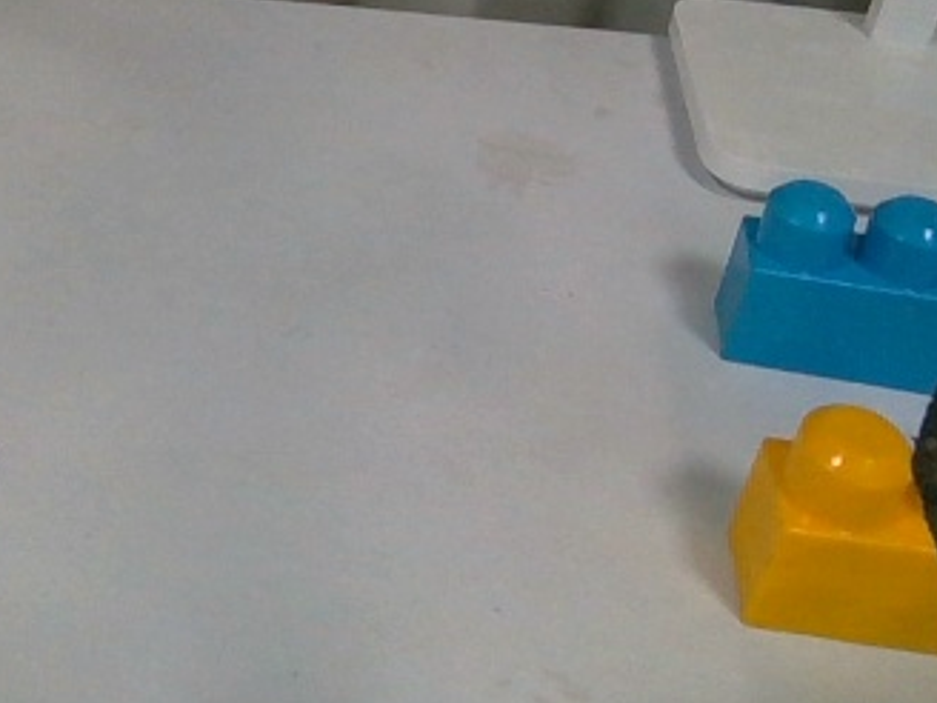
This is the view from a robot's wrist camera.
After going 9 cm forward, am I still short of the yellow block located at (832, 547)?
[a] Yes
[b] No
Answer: a
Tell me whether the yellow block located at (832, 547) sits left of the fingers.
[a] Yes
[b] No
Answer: b
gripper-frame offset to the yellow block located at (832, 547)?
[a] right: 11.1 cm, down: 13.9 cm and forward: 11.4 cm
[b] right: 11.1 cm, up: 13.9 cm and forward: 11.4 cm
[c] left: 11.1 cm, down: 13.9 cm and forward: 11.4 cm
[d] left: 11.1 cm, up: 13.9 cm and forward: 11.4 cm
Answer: a
